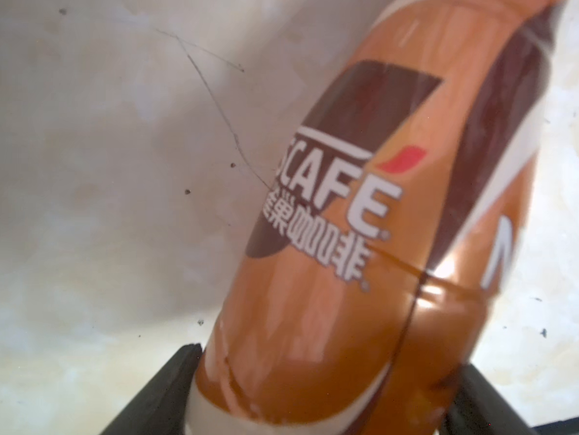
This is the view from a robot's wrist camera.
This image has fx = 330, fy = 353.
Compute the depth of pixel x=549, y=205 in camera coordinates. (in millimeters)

Maybe 111 millimeters.

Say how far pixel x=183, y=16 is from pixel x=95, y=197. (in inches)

Approximately 2.5 inches.

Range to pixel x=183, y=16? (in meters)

Depth: 0.093 meters.

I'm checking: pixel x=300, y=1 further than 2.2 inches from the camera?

yes

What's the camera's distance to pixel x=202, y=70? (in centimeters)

It's about 9.8 centimeters away.

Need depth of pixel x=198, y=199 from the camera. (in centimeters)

It's about 11.3 centimeters away.

